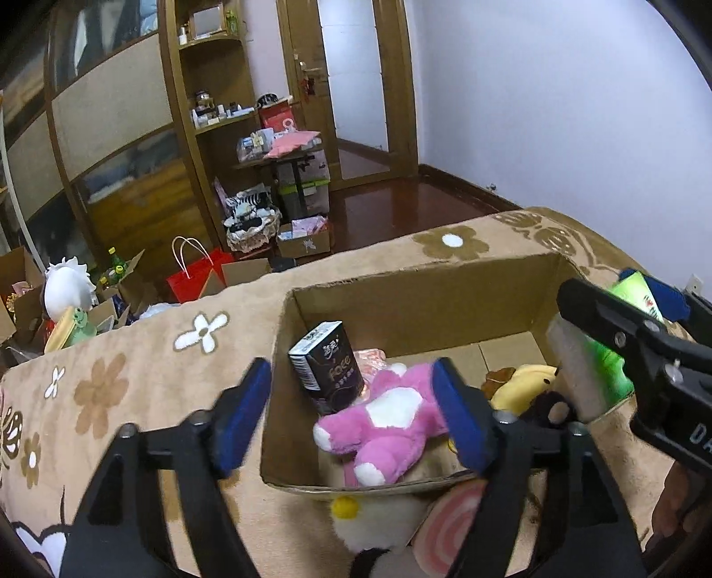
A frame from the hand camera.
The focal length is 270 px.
sensor-to-spot at pixel [276, 76] distance (centimeters): 129
3D dist the spot at pixel [276, 76] to the spot at pixel [270, 220] (centimeters): 103
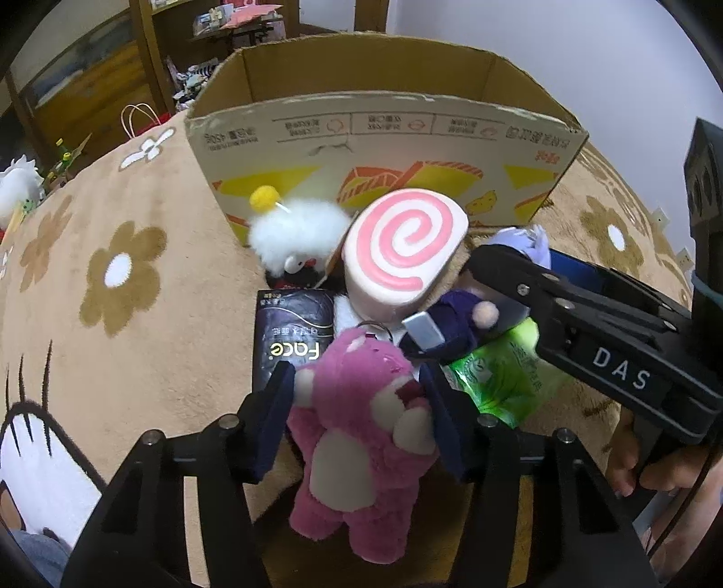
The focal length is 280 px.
sensor-to-spot at pixel [483, 348] distance (centimeters): 14
3D dist the spot at pixel [151, 151] to the spot at pixel [233, 323] (centimeters): 30
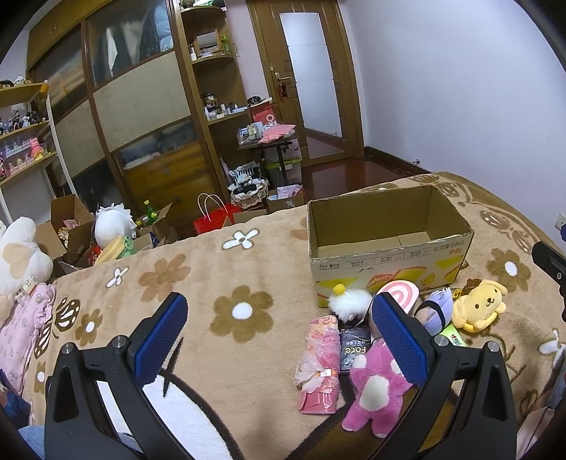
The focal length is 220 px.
sensor-to-spot at pixel [260, 175] distance (centimeters): 160
3D dist the spot at pixel [164, 230] to the spot at pixel [165, 160] (centimeters): 54
